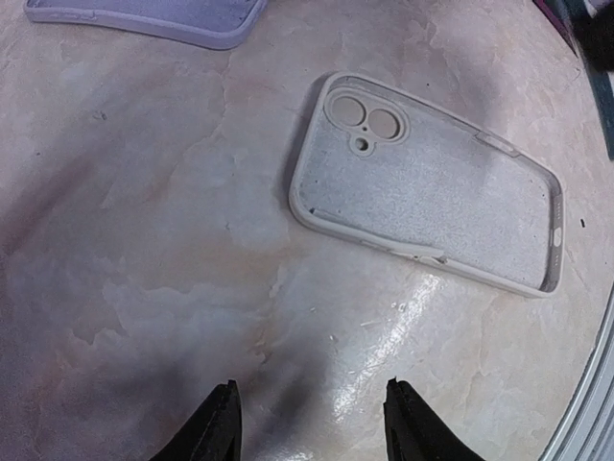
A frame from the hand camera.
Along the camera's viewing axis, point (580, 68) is 21.7 centimetres out.
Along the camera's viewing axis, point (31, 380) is 10.1 centimetres out.
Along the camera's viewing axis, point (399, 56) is 16.6 centimetres out.
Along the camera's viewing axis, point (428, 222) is 14.7 centimetres out.
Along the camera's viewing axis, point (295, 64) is 15.2 centimetres out.
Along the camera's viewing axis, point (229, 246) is 13.0 centimetres out.
